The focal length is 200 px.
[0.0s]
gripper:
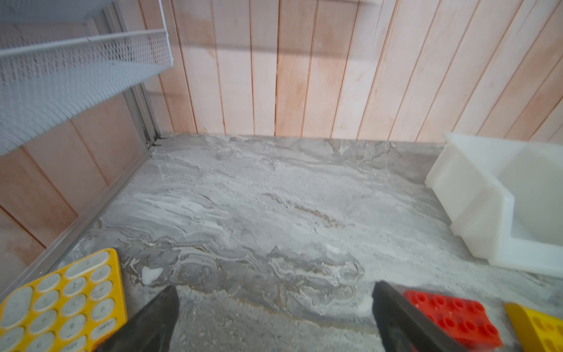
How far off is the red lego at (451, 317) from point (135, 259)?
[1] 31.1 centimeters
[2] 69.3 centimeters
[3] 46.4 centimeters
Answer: [1] 31.1 centimeters
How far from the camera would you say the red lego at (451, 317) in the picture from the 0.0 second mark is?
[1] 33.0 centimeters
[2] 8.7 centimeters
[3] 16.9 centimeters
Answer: [3] 16.9 centimeters
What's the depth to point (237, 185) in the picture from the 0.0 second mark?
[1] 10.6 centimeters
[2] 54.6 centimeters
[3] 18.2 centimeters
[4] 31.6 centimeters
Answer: [4] 31.6 centimeters
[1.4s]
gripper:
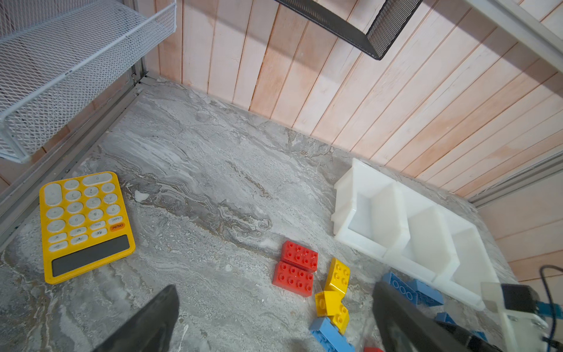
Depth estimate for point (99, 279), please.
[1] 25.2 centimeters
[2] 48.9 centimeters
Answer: [1] 25.2 centimeters
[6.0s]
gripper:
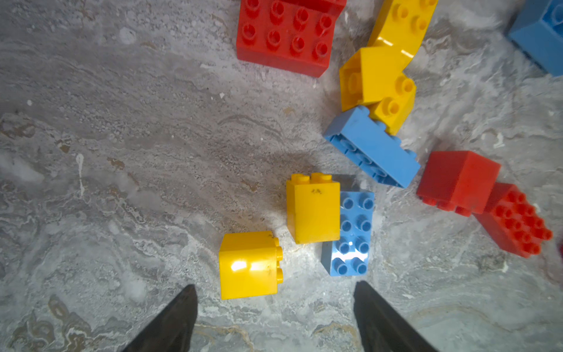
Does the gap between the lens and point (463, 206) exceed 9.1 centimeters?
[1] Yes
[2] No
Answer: [1] Yes
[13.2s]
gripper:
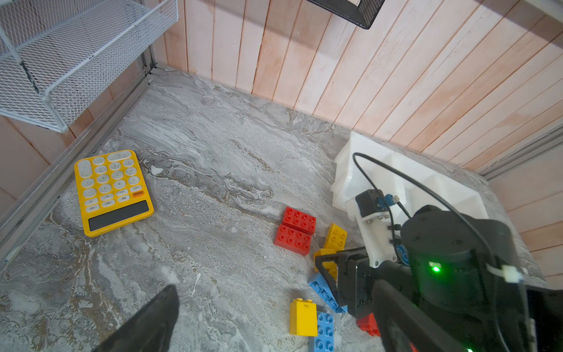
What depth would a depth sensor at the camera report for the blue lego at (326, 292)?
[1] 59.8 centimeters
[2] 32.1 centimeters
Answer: [2] 32.1 centimeters
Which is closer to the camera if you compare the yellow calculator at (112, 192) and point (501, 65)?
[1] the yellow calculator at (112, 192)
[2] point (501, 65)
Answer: [1] the yellow calculator at (112, 192)
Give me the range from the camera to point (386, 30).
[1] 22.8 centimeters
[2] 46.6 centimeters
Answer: [2] 46.6 centimeters
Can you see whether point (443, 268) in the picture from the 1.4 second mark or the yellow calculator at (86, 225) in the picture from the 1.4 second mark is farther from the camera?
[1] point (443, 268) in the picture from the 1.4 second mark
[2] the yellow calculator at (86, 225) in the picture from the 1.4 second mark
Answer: [1] point (443, 268) in the picture from the 1.4 second mark
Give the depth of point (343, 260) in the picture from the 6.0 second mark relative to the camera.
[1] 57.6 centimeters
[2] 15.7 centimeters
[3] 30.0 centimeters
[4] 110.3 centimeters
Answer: [2] 15.7 centimeters
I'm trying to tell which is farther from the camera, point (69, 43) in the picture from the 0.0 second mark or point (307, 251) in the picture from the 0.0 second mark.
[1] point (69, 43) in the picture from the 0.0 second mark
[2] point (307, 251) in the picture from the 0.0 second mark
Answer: [2] point (307, 251) in the picture from the 0.0 second mark
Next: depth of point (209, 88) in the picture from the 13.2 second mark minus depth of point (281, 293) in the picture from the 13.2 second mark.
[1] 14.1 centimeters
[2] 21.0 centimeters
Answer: [2] 21.0 centimeters
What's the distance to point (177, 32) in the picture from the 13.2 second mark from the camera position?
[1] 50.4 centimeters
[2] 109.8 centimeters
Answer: [1] 50.4 centimeters
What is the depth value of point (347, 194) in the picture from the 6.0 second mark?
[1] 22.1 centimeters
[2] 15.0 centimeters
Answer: [2] 15.0 centimeters
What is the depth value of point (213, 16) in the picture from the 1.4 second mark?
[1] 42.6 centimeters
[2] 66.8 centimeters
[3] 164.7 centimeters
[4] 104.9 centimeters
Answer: [1] 42.6 centimeters
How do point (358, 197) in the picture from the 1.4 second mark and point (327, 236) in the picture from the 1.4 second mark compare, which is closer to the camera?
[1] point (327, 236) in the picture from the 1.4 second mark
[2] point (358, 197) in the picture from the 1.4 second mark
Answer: [1] point (327, 236) in the picture from the 1.4 second mark
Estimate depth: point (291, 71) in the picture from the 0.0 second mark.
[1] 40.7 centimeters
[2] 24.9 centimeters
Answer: [1] 40.7 centimeters
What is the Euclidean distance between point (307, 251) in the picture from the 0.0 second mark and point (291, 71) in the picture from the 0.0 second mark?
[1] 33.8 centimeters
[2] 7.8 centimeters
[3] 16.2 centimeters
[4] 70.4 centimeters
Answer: [1] 33.8 centimeters
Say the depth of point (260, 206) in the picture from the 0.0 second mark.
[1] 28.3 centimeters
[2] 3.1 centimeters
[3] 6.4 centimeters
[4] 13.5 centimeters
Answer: [1] 28.3 centimeters
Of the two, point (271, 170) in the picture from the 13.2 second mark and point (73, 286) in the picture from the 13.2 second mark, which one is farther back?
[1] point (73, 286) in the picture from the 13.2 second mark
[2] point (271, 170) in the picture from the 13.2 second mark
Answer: [2] point (271, 170) in the picture from the 13.2 second mark
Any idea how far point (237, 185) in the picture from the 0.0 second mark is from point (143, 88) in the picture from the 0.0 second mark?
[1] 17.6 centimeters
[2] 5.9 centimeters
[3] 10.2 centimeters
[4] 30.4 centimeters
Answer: [4] 30.4 centimeters
